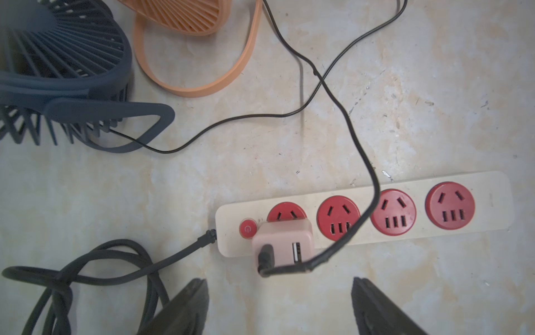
[request] To move the view from the orange fan located at (196,18) over to the dark blue desk fan located at (65,52), should the camera pan right or left?
[reply] left
[request] To set a sponge in the opposite half of the image from the dark blue desk fan located at (65,52), should the robot put it in the left or right half?
[reply] right
[request] Which direction, left or right, do you sweep the orange fan located at (196,18) to get it closer to the gripper, as the camera sees it?
[reply] right
